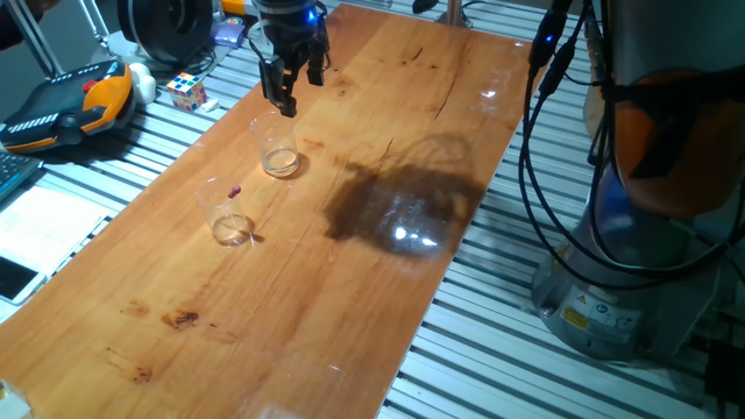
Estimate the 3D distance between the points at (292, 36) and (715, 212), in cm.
53.4
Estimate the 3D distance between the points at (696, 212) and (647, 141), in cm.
8.1
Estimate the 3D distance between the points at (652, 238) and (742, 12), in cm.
22.2
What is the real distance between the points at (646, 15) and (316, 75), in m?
0.515
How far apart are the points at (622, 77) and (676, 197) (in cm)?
12.1
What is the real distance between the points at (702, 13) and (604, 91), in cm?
10.9
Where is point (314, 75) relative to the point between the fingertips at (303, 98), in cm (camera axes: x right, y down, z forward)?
1.7, -4.0, 1.4
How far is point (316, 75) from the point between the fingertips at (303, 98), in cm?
4.6
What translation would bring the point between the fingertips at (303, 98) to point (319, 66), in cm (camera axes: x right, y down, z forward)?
2.6, -4.9, -0.3
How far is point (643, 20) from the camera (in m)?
0.458
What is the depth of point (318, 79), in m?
0.857
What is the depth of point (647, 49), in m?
0.465
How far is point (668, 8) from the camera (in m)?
0.441
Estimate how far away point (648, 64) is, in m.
0.468
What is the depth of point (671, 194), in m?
0.494
